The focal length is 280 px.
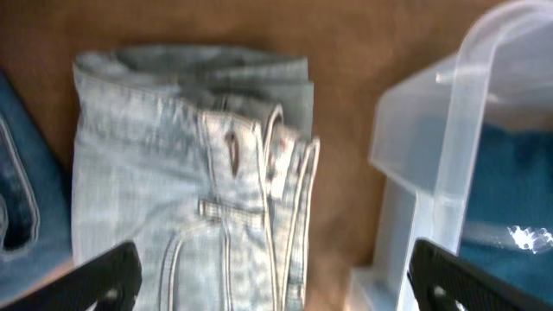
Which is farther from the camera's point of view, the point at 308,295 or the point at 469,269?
the point at 308,295

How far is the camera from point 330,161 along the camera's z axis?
25.6 cm

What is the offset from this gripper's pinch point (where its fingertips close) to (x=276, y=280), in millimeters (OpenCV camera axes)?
(1, 62, 120)

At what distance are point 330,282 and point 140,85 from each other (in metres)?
0.24

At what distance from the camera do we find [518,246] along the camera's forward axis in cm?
19.3

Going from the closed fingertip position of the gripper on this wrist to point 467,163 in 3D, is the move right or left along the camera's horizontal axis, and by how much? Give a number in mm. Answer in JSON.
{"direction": "right", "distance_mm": 84}

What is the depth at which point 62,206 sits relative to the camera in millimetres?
219

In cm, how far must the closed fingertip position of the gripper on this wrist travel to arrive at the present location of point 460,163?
9.1

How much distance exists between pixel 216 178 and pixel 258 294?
0.10m

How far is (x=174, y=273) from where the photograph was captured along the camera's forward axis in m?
0.22

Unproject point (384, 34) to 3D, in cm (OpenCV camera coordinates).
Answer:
(9.5, -10.8, 24.7)

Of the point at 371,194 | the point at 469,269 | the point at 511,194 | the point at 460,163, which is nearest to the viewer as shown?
the point at 469,269

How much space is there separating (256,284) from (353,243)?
103 mm

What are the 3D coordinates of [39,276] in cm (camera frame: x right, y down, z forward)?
(-20.7, 10.4, 24.1)

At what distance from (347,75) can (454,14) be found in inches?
4.39

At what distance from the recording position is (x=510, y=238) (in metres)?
0.19

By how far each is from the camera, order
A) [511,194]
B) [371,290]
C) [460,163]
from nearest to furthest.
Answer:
1. [460,163]
2. [511,194]
3. [371,290]

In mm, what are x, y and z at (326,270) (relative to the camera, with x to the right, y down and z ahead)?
(46, 109, 267)

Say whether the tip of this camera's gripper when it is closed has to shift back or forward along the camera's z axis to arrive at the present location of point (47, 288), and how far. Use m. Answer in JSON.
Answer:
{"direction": "back", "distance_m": 0.032}

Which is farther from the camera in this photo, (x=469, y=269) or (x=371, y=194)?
(x=371, y=194)

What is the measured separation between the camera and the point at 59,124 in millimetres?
238

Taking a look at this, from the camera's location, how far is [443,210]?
12.5 cm

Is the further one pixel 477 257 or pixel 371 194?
pixel 371 194

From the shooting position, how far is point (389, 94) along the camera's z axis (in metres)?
0.25

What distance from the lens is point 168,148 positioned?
0.679 feet

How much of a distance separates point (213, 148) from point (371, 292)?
0.18m

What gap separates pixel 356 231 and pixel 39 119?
0.30 m
